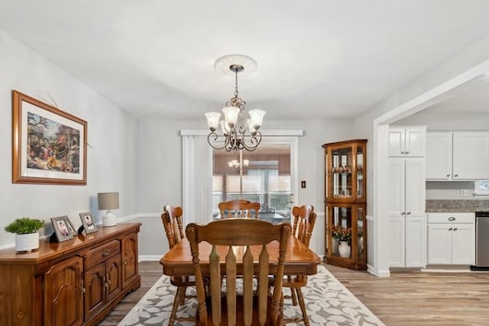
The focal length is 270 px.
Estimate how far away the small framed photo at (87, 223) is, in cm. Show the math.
Opposite edges: (87, 212), (87, 234)
True size ≈ 22.6 cm
Apparent size = 234 − 212 = 22 px
Distance = focal length × true size / apparent size = 270 × 22.6 / 22 = 277.4 cm
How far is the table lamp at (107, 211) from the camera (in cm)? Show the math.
Opposite edges: (108, 191), (109, 226)
True size ≈ 40.2 cm
Apparent size = √((109 − 108)² + (226 − 191)²) = 35 px
Distance = focal length × true size / apparent size = 270 × 40.2 / 35 = 310.1 cm
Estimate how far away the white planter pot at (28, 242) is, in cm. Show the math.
Opposite edges: (15, 242), (39, 242)
True size ≈ 16.5 cm
Apparent size = 39 − 15 = 24 px
Distance = focal length × true size / apparent size = 270 × 16.5 / 24 = 185.6 cm
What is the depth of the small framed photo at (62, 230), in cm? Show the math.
Opposite edges: (59, 216), (66, 241)
True size ≈ 22.1 cm
Apparent size = √((66 − 59)² + (241 − 216)²) = 26 px
Distance = focal length × true size / apparent size = 270 × 22.1 / 26 = 229.5 cm
